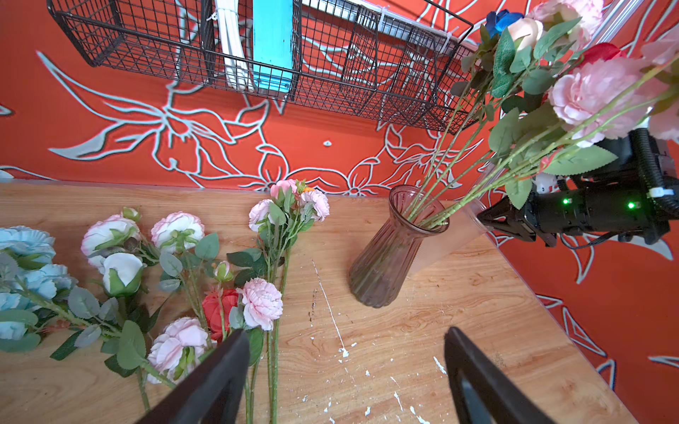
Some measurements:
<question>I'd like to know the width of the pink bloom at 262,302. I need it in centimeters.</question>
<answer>5.5</answer>
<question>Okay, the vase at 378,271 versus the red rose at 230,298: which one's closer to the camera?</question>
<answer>red rose</answer>
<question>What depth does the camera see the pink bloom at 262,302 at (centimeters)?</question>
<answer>33.3</answer>
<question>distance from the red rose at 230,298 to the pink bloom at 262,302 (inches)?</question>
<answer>2.0</answer>
